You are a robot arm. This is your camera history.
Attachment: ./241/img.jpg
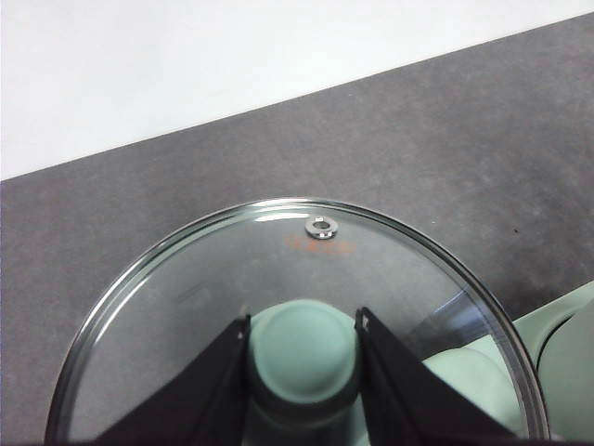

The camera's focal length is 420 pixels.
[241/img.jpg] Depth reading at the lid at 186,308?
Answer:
The depth at the lid at 186,308 is 159 millimeters.
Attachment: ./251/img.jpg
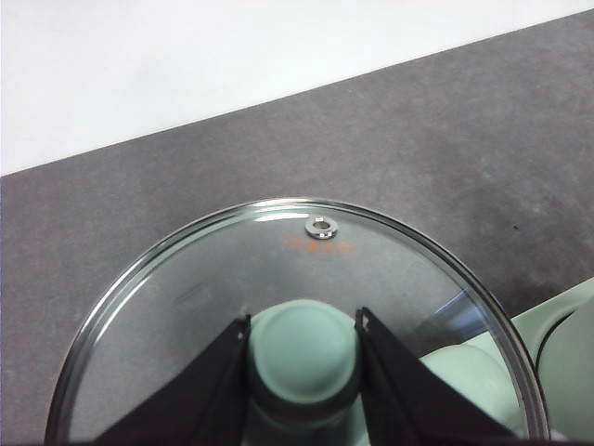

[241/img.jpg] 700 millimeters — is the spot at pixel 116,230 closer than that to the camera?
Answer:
Yes
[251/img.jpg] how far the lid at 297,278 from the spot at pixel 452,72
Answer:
The actual distance between the lid at 297,278 and the spot at pixel 452,72 is close to 527 millimeters.
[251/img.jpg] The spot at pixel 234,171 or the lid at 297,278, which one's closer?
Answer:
Of the lid at 297,278 and the spot at pixel 234,171, the one in front from the camera's view is the lid at 297,278.
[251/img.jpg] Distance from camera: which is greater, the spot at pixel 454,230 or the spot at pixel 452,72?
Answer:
When the spot at pixel 454,230 and the spot at pixel 452,72 are compared by camera distance, the farther is the spot at pixel 452,72.
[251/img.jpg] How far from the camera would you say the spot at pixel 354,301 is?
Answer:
The distance between the camera and the spot at pixel 354,301 comes out to 163 millimeters.
